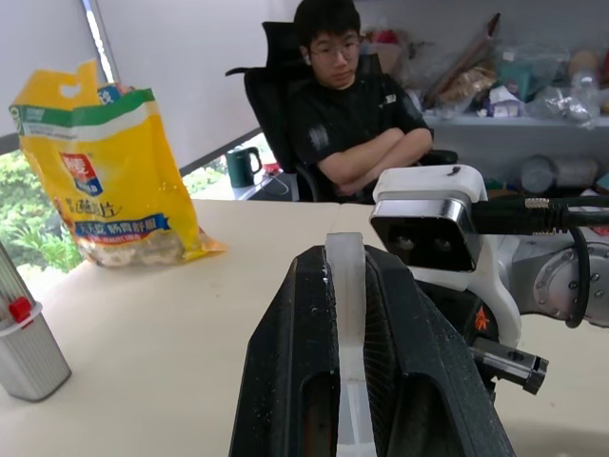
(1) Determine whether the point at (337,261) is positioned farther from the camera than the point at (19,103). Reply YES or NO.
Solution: NO
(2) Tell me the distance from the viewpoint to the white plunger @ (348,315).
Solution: 8.8 cm
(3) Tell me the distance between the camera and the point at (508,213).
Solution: 14.3 cm
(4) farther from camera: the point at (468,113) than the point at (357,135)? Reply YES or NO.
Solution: YES
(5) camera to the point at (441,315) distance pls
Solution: 7.3 cm
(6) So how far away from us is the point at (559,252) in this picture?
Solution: 21.8 cm
